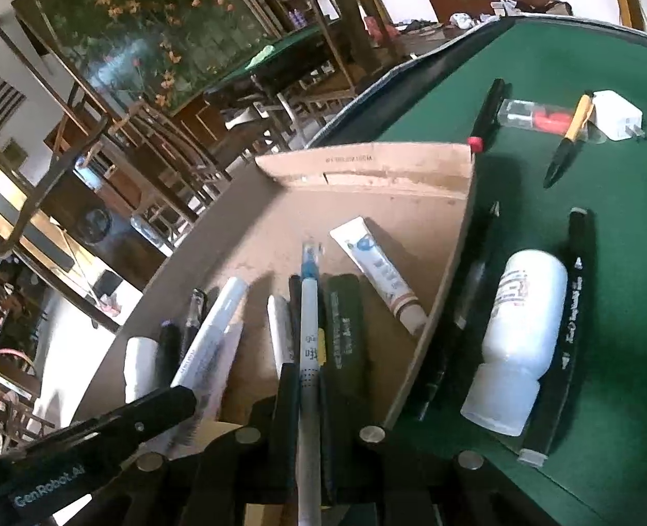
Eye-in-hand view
From where this photo was taken, how far away is the point at 394,331, in millimeters? Number only.

160

Next: depth of the point at 377,136 minus depth of the point at 548,204. In millimeters, please. Number only.

145

Would the point at 131,407 be farther from the viewpoint than the point at 118,174? Answer yes or no.

no

Given the point at 535,84 and the point at 522,403, return the one closer to the camera.

point at 522,403

